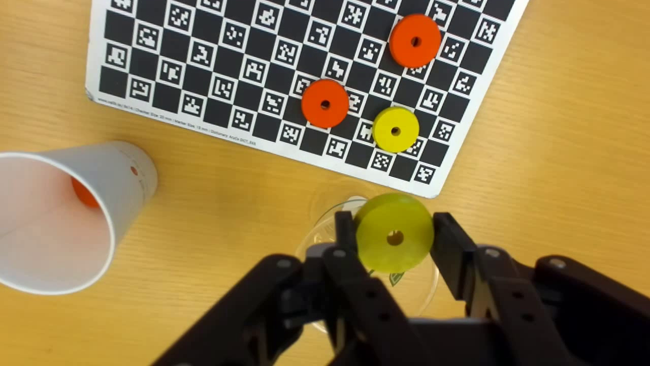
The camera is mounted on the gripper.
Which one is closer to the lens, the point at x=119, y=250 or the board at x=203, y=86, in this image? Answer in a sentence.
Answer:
When the point at x=119, y=250 and the board at x=203, y=86 are compared by distance to the camera, the closer is the board at x=203, y=86.
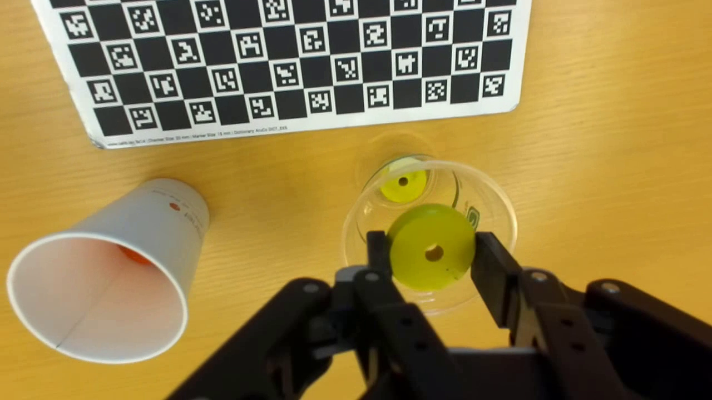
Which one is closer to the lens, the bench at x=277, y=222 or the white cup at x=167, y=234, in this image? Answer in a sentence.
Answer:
When the bench at x=277, y=222 and the white cup at x=167, y=234 are compared by distance to the camera, the closer is the white cup.
